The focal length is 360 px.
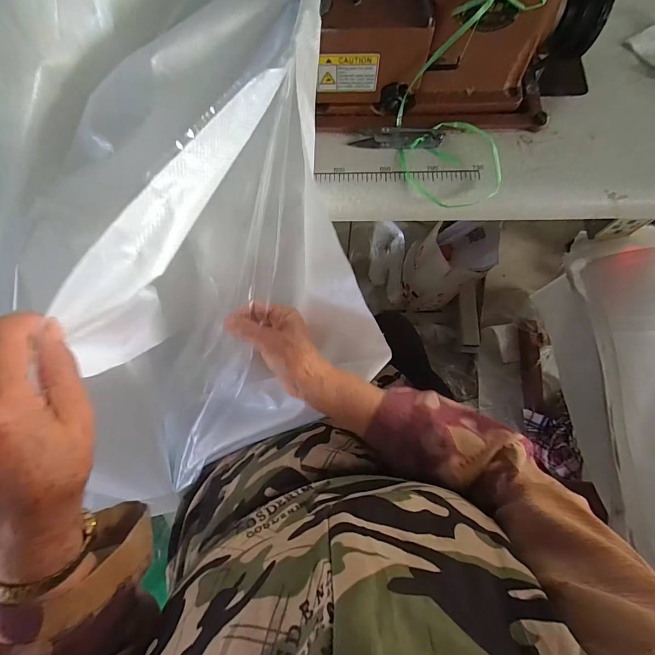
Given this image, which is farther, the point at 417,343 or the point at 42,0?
the point at 417,343

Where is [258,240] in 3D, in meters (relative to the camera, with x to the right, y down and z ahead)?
(-0.068, -0.086, 0.351)

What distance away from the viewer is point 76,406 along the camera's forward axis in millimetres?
215

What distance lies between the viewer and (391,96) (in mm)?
388

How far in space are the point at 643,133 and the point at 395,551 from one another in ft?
1.710

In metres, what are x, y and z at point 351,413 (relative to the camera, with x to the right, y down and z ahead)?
(0.024, 0.085, 0.351)

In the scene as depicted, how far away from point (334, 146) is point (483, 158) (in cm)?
16.6

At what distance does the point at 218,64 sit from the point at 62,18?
0.143 meters

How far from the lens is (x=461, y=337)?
1.027 metres

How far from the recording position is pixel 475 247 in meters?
0.929

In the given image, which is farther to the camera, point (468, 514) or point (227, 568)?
point (468, 514)

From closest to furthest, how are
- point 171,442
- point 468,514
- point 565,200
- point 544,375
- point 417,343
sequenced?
1. point 468,514
2. point 565,200
3. point 171,442
4. point 417,343
5. point 544,375

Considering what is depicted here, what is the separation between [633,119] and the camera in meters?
0.409

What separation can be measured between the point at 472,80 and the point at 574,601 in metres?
0.465

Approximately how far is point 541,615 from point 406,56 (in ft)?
1.472

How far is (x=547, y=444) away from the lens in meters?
0.897

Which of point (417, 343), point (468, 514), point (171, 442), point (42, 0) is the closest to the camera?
point (468, 514)

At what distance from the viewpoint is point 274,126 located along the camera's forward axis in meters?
0.312

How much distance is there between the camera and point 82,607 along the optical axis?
0.793 ft

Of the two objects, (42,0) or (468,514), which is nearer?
(468,514)

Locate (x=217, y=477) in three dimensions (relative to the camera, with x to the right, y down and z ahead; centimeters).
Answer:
(-13.1, 17.8, 42.3)

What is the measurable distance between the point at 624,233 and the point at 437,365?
0.577 metres

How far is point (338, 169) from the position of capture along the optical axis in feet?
1.298
